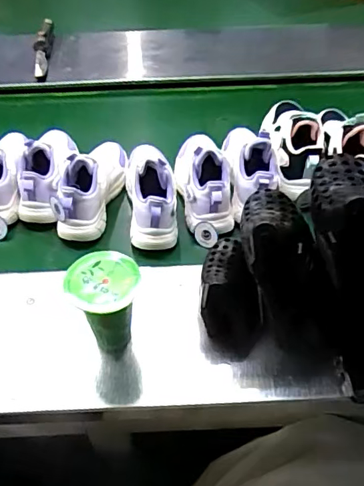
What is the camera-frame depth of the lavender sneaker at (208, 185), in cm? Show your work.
Edges: (208, 136), (216, 232)
True span parallel to the image plane ~ 17.5 cm
Apparent span = sqrt((216 - 208)**2 + (232 - 136)**2) = 96 px
Focal length ~ 480 px
Depth = focal length * true span / apparent span = 480 * 17.5 / 96 = 87.5 cm
